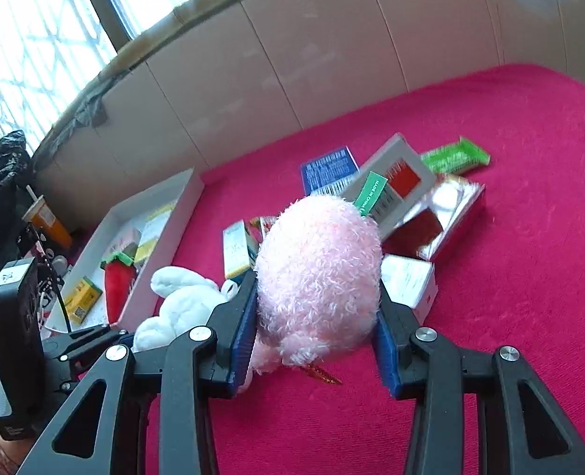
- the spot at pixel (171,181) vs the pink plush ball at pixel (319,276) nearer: pink plush ball at pixel (319,276)
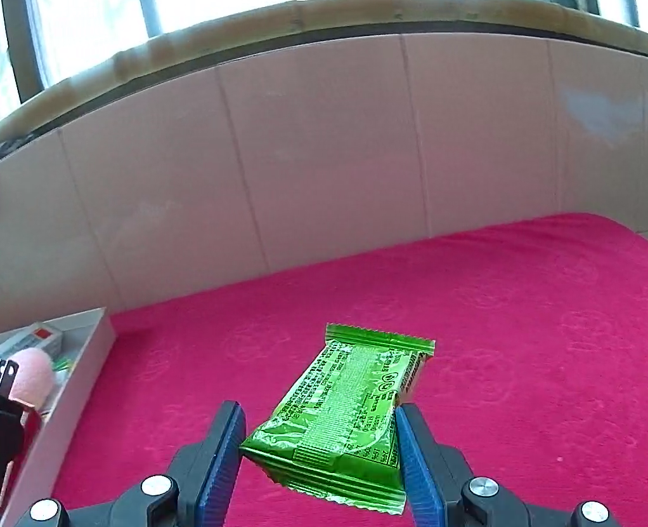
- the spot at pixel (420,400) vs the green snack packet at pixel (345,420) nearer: green snack packet at pixel (345,420)
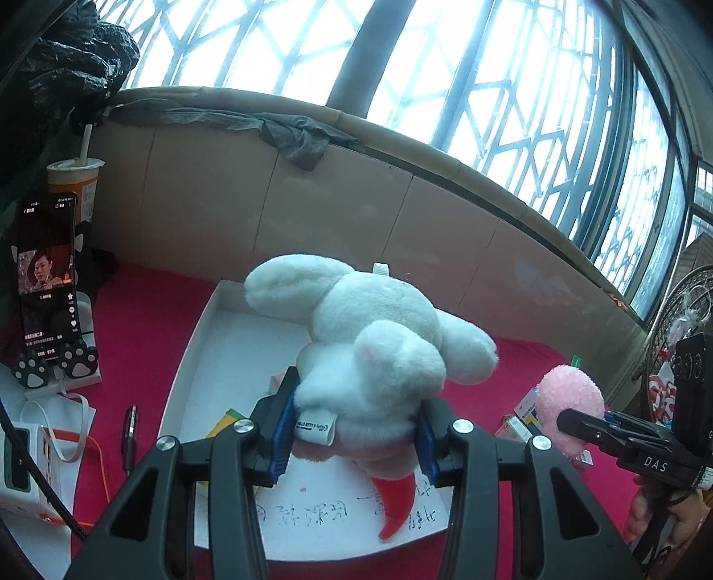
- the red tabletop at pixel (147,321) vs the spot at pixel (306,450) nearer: spot at pixel (306,450)
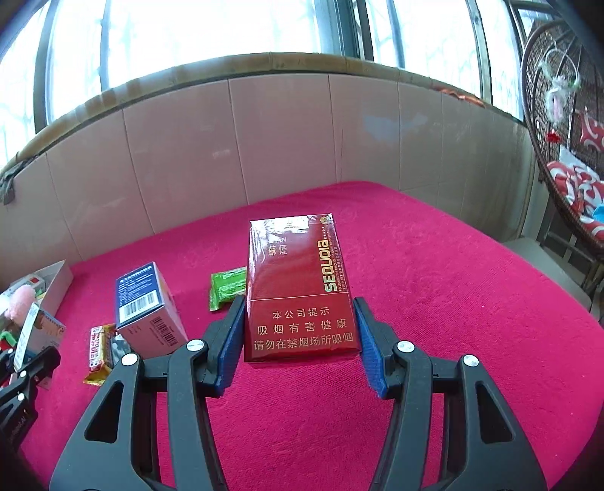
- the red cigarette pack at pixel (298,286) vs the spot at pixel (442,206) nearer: red cigarette pack at pixel (298,286)
